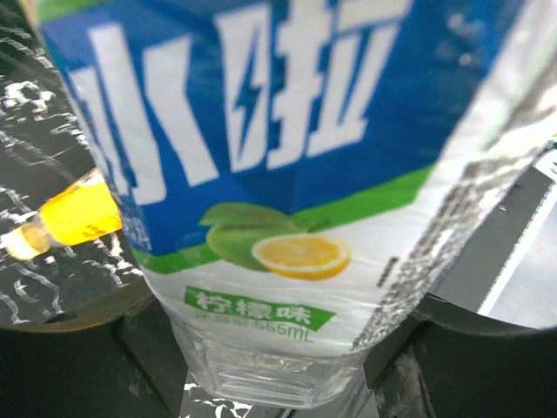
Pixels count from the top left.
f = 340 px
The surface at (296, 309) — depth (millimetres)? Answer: Around 74 millimeters
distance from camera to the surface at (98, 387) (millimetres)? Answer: Around 63 millimeters
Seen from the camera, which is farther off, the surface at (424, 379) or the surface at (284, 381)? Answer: The surface at (284, 381)
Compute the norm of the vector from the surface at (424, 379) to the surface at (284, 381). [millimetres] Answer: Around 52 millimeters
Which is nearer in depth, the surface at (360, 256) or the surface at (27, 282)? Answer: The surface at (360, 256)
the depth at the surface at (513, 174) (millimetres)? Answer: Around 52 millimeters
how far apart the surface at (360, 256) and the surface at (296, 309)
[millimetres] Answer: Around 22 millimeters
